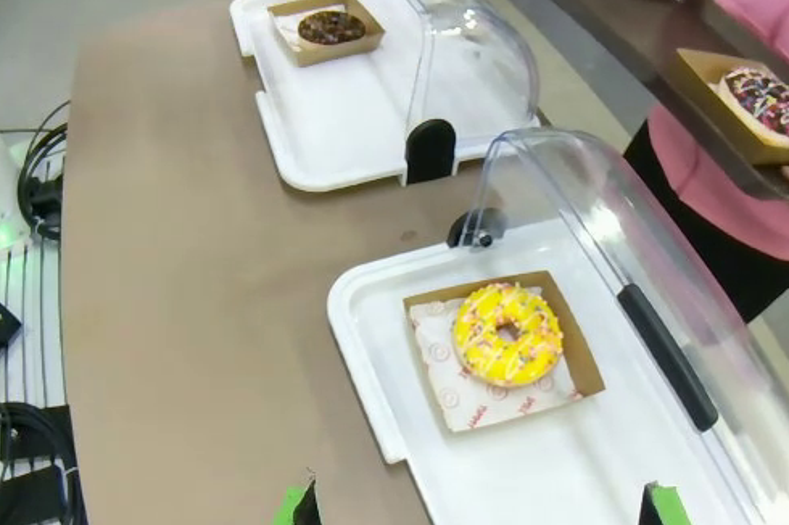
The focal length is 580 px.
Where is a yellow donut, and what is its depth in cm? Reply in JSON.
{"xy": [504, 361], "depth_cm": 48.1}
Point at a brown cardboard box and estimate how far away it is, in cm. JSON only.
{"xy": [701, 68], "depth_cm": 45.5}
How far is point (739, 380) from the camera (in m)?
0.33
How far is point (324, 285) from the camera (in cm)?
53.0
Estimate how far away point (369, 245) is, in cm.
56.2
